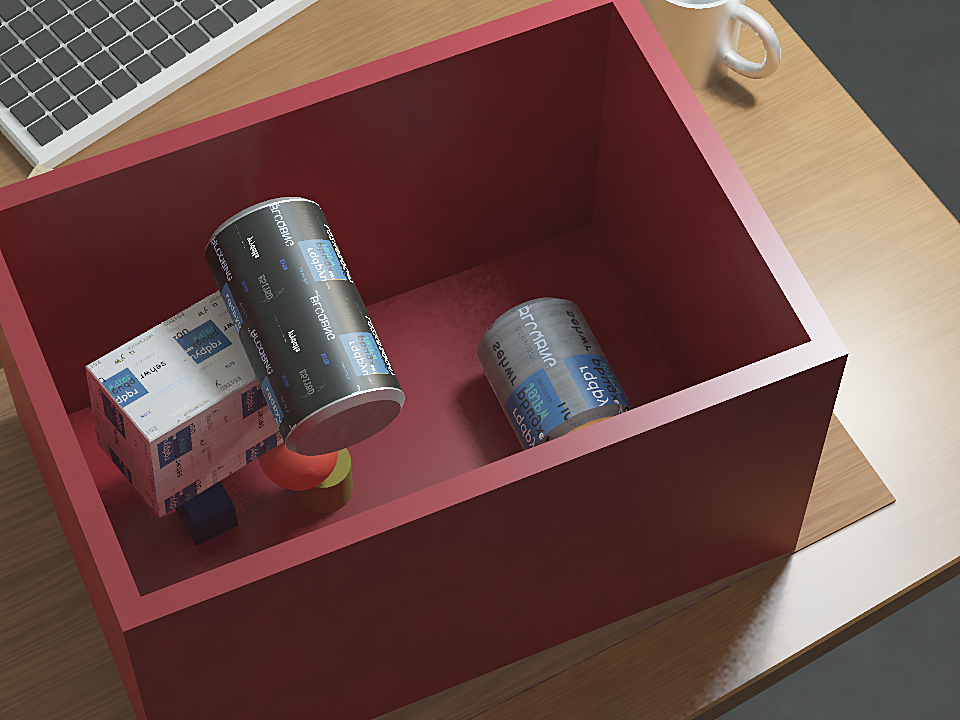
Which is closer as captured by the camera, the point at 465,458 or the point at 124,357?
the point at 124,357

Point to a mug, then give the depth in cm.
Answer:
(711, 38), 154.1 cm

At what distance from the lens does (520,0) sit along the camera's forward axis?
5.316 ft

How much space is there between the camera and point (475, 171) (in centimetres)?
142.0

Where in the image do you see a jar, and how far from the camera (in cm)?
(549,371), 139.5 cm

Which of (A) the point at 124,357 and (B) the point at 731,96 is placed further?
(B) the point at 731,96

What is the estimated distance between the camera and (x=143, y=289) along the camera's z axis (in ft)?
4.519

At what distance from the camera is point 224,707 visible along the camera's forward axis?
1.264m

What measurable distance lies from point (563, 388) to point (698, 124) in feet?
0.592

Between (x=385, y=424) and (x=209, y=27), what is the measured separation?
40.8cm

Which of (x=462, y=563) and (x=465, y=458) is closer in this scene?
(x=462, y=563)

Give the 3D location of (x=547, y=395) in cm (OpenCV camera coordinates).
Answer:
(3.8, 2.0, 139.0)

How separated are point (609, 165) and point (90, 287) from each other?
0.313 metres

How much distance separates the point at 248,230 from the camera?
1.268 m

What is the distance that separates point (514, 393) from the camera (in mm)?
1405

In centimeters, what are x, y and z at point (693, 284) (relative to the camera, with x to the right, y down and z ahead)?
(11.9, -4.2, 137.7)

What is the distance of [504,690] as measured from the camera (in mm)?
1370

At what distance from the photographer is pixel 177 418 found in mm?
1274

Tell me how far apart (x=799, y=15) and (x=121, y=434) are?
158.5 cm
